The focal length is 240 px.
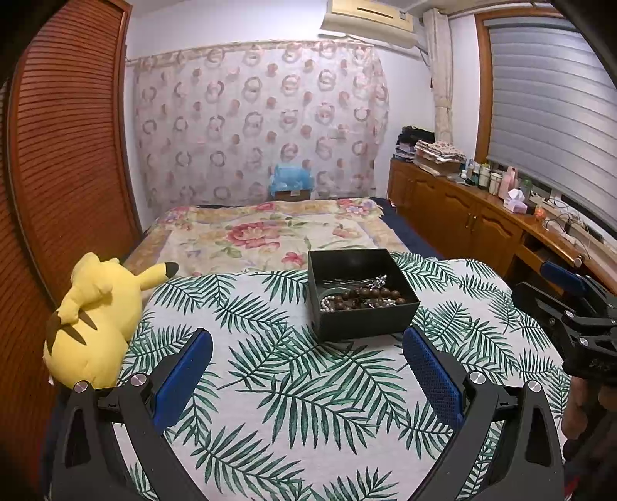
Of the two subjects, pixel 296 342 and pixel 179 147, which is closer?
pixel 296 342

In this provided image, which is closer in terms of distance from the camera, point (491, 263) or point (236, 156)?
point (491, 263)

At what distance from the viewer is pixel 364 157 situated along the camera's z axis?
6.594 ft

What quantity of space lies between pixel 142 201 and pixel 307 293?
2.270 m

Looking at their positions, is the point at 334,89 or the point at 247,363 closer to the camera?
the point at 247,363

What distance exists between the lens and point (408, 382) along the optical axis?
0.776ft

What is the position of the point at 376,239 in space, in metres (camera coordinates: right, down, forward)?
(0.331, -0.110, 1.122)

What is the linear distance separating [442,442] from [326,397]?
144 mm

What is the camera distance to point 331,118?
1796 mm

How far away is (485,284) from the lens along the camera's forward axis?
1.256ft

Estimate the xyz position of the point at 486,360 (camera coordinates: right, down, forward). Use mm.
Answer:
(250, 138, 244)

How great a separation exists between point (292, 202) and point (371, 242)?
0.617 m

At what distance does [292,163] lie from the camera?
198.7 cm

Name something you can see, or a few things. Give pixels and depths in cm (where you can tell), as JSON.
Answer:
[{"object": "palm-leaf cloth", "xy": [293, 385], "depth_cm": 23.7}, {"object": "brown bead bracelet", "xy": [372, 298]}, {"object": "floral bedspread", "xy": [270, 231], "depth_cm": 116.5}, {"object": "wooden louvred wardrobe", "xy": [66, 154]}, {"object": "black open box", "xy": [364, 326], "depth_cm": 27.8}, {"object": "yellow plush toy", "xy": [96, 312]}]

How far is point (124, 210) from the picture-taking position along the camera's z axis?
941 millimetres

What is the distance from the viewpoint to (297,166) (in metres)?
2.001

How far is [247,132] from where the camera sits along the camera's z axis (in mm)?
1747

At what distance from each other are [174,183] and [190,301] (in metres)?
1.970
